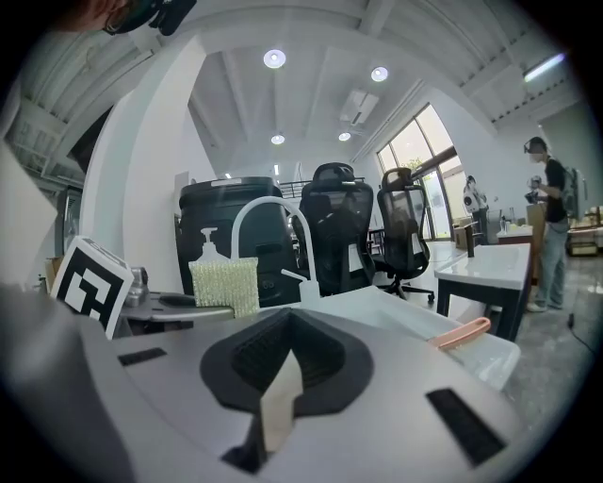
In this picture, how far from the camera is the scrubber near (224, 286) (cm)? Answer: 17
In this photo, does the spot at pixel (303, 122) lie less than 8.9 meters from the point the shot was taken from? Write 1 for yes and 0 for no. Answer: 1
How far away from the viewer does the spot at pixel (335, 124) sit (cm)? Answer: 423
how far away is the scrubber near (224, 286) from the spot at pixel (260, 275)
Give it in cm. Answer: 44
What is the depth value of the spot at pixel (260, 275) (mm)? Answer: 599
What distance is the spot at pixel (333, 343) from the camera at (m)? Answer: 0.06
